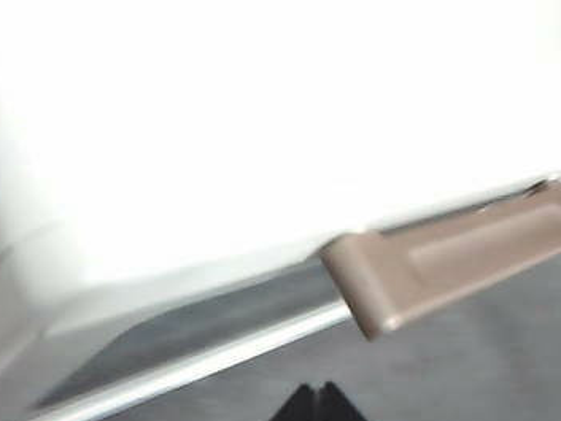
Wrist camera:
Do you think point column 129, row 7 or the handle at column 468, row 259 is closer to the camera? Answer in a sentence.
In the comparison between point column 129, row 7 and the handle at column 468, row 259, the closer to the camera is point column 129, row 7.
